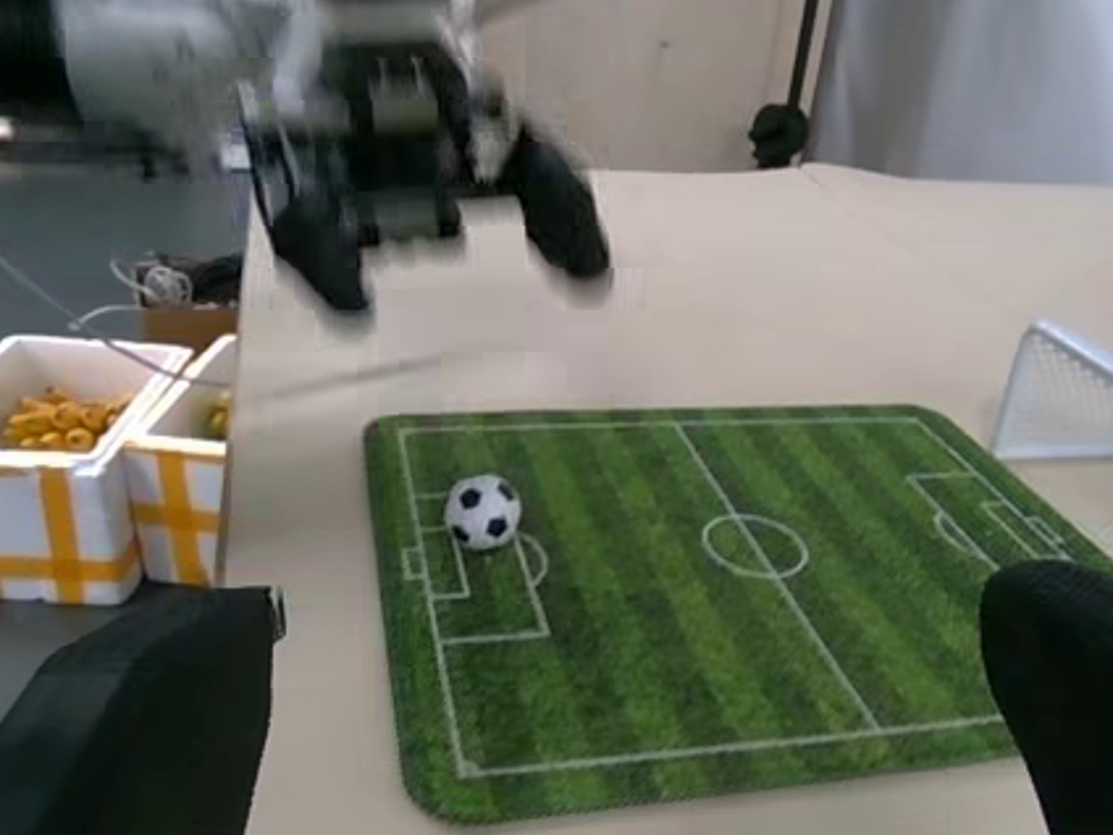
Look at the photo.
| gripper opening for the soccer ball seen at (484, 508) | 0.02 m |
